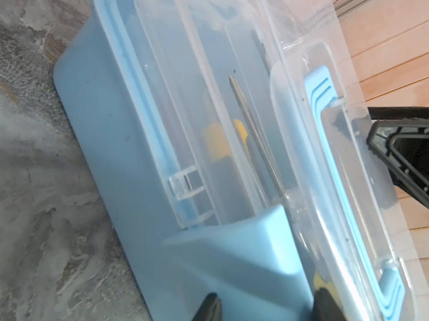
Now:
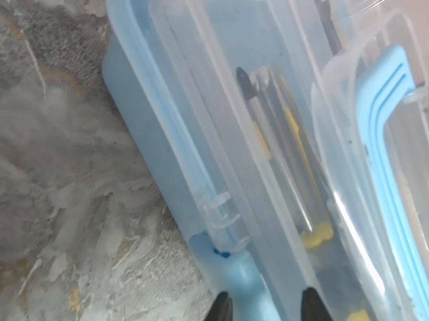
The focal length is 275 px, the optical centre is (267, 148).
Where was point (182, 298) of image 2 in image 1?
[138, 320]
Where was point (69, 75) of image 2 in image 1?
[3, 84]
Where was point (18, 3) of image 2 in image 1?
out of view
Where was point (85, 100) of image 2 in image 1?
[22, 111]
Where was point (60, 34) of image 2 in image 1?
out of view
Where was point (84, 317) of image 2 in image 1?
out of view
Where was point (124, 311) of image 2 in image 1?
out of view
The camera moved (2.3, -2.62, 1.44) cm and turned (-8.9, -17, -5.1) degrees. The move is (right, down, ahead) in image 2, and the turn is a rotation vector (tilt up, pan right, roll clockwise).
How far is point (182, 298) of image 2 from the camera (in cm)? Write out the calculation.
Match in image 1: (138, 320)
Lens distortion: small, but non-square pixels can throw off triangulation
Depth: about 17.0 cm
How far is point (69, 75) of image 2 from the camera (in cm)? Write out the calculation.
Match in image 1: (3, 84)
Lens distortion: small, but non-square pixels can throw off triangulation
Depth: about 14.5 cm
